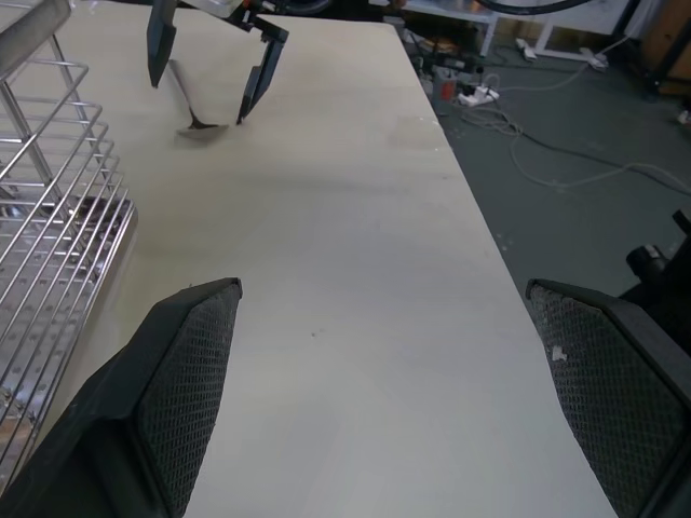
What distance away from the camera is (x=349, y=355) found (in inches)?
9.65

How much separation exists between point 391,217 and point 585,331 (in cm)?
25.8

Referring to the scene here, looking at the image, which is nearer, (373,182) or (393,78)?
(373,182)

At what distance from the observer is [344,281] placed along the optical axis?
284 millimetres

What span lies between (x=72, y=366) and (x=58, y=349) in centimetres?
1.1

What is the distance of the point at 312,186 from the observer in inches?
13.81

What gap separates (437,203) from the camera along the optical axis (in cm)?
35.1

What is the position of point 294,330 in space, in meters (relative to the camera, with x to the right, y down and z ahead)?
(-0.031, 0.042, 0.253)

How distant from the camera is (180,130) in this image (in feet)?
1.264

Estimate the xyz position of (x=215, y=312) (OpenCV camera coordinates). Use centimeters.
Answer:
(-2.6, 1.1, 8.6)

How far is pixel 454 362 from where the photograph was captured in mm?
248

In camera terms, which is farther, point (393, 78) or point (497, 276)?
point (393, 78)

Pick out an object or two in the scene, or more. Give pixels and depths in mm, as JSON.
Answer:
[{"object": "metal spoon", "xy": [192, 108], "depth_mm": 409}, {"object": "desk", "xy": [336, 237], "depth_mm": 311}]

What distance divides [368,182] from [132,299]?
0.202 metres

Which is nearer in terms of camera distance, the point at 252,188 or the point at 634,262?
the point at 252,188

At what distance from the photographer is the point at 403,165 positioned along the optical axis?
0.383 m

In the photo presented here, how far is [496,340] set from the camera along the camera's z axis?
0.262 metres

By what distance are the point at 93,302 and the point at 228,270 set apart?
80 mm
